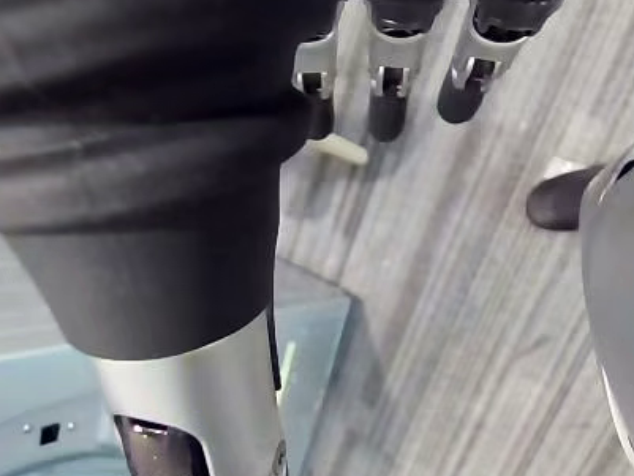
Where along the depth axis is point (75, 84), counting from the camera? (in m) The depth is 0.049 metres.
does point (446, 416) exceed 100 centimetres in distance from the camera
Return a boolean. False
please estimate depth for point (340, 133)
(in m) Close to 0.724 metres.
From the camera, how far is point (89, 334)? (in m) 0.063 metres or so.
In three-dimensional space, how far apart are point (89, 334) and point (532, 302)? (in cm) Estimated: 59.7 centimetres.
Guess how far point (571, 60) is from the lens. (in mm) The camera is 556 millimetres from point (571, 60).
